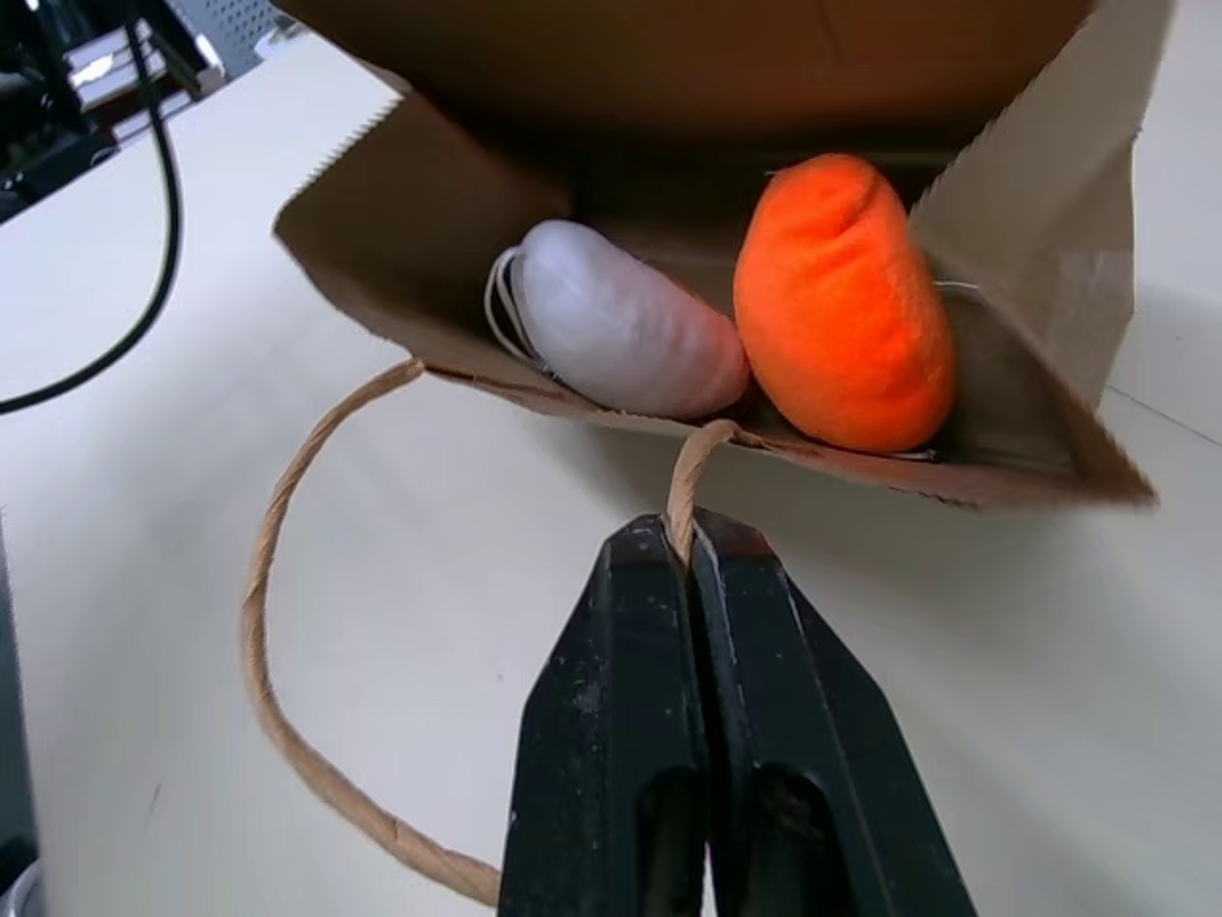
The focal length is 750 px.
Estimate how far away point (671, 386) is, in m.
0.218
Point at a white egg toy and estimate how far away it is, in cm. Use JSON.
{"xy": [604, 323], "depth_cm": 20.7}
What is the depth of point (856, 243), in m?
0.177
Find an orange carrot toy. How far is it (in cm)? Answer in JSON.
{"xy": [837, 306], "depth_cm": 17.9}
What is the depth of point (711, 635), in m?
0.071
